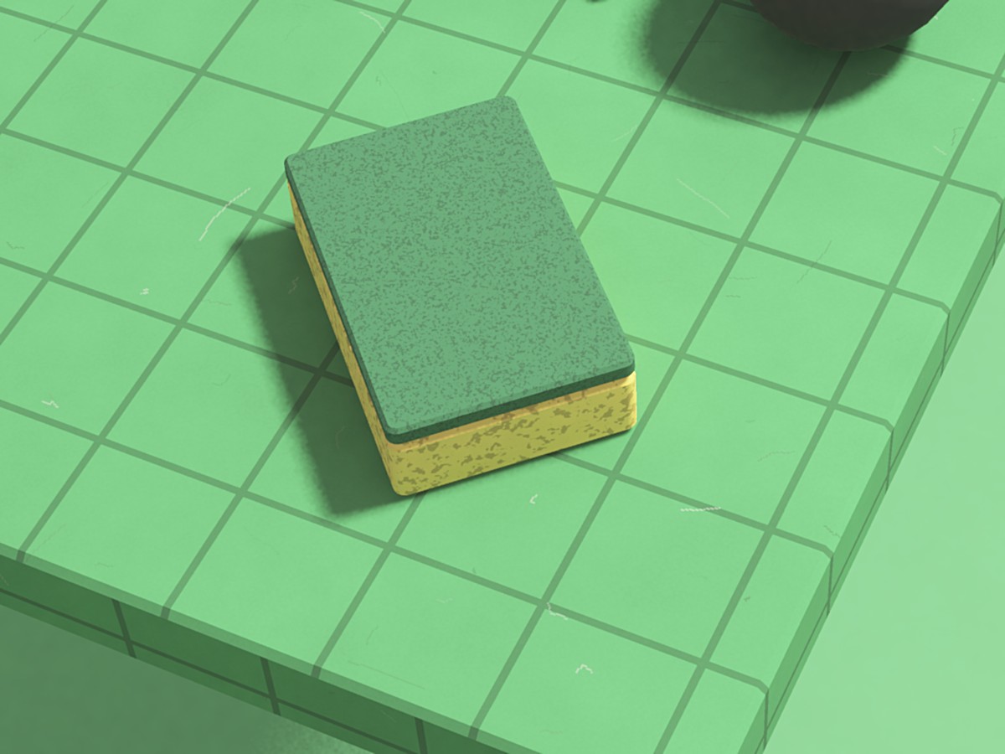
At what distance from the camera does the sponge near (461, 295) appear?
63.6cm, roughly.

Please compute the straight-line distance between the sponge near (461, 295) and point (183, 382).
Just about 7.7cm.

How much is the distance from point (505, 389) to point (772, 350)?
They're about 7.8cm apart.

Camera-to-point (38, 464) range?
It's about 64.6cm away.

Along the viewing direction, how far away is point (1003, 216)?
Roughly 69.3cm from the viewpoint.

